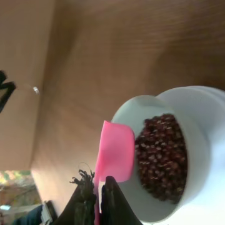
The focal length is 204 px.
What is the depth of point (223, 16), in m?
0.225
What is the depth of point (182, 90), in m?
0.215
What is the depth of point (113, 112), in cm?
39.8
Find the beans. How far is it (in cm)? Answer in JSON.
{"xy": [161, 155], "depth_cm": 21.9}
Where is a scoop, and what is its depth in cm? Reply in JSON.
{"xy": [115, 150], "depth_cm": 10.9}
